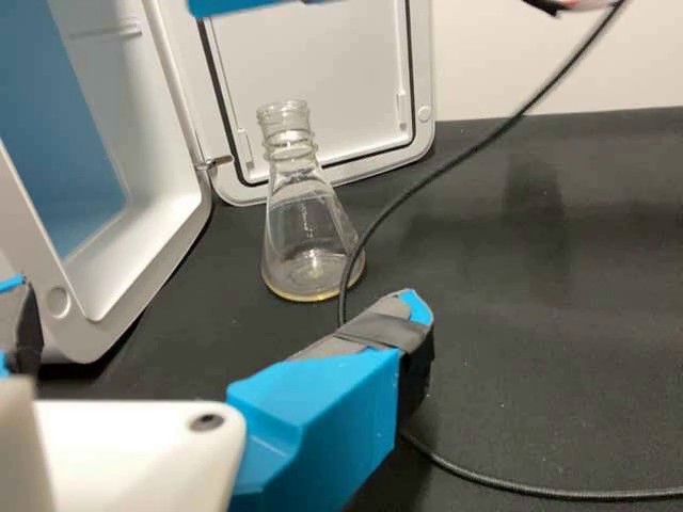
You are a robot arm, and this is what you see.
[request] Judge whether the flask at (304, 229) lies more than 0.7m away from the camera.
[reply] No.
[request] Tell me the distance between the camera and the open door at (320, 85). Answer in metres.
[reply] 0.485m.
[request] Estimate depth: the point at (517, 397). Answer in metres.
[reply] 0.246m.
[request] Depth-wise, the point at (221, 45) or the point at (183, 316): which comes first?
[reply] The point at (183, 316).
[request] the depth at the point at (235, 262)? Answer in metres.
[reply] 0.410m.
